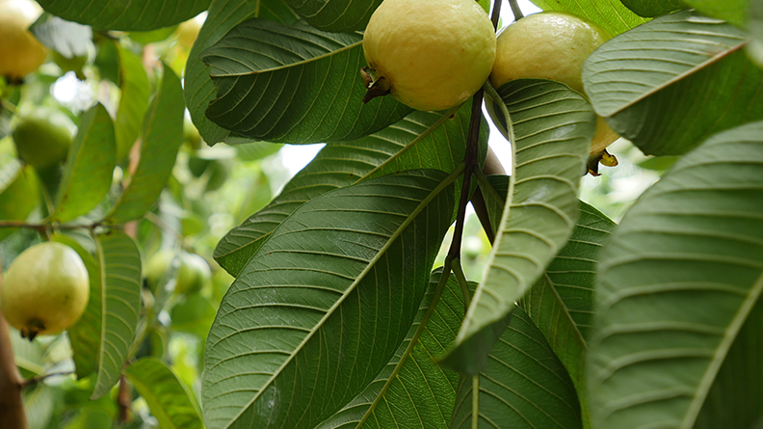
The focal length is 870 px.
> Find the bigger object: the yellow guava fruit at (551,56) or the large green leaf at (528,208).
The large green leaf
> What's the minimum gripper opening that fits around the yellow guava fruit at (551,56)?
5 cm
> Now determine: the large green leaf at (528,208) or the yellow guava fruit at (551,56), which is farther from the camera?
The yellow guava fruit
